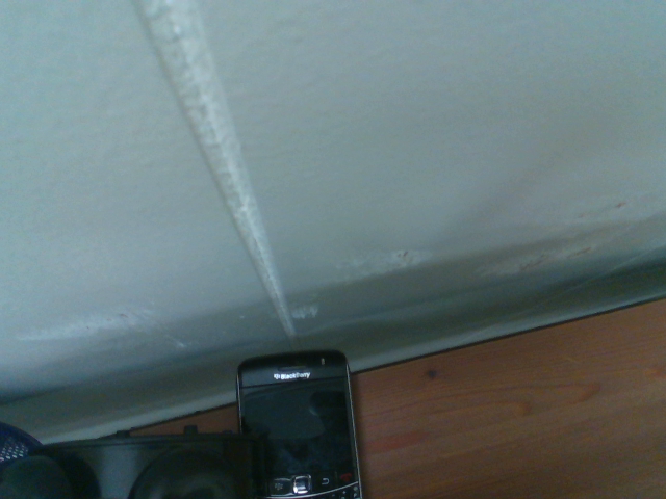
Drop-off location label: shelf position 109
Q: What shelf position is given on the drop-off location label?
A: The drop-off location label gives shelf position 109.
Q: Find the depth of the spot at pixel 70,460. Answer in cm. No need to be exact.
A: 22 cm.
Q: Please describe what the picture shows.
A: A dark BlackBerry phone stands on a reddish-brown wooden surface in front of a pale, scuffed wall, with a black object at the lower left.
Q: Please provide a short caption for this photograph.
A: Mobile device against a scuffed wall
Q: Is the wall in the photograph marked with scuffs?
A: Yes, the wall has several visible scuff marks.
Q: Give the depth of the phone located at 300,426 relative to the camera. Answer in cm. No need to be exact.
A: 30 cm.
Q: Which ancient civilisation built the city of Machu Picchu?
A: The Inca civilisation
